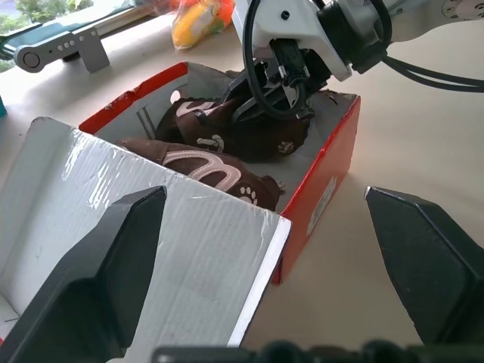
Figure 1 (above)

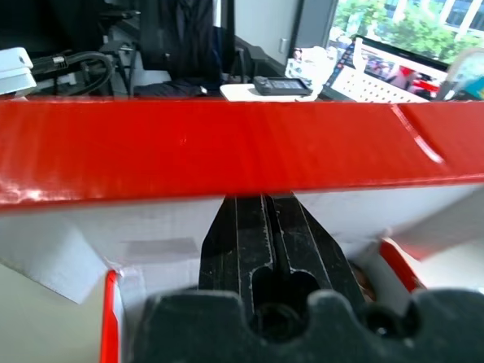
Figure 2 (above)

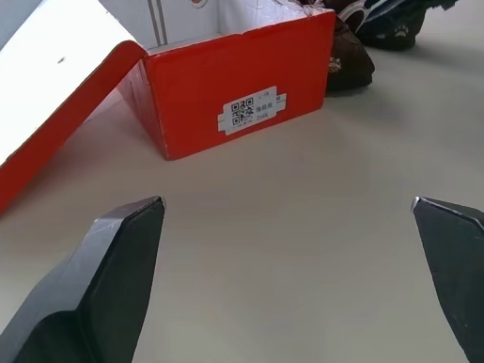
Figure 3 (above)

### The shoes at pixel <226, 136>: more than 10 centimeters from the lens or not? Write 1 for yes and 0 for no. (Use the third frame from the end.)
1

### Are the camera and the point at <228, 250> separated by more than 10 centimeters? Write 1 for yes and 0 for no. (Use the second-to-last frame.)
0

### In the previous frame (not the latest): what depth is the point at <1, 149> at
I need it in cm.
8.2

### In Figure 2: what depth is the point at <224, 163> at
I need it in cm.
7.5

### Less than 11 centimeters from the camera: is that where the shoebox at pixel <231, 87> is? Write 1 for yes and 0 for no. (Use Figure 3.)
0

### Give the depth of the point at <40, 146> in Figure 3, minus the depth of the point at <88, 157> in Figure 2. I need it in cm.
13.7

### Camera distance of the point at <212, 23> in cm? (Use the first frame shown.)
48.6

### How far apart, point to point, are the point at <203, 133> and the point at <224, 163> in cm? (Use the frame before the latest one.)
1.0

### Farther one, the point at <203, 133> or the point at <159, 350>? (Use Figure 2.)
point at <203, 133>

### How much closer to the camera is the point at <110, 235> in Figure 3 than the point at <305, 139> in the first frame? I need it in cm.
20.1

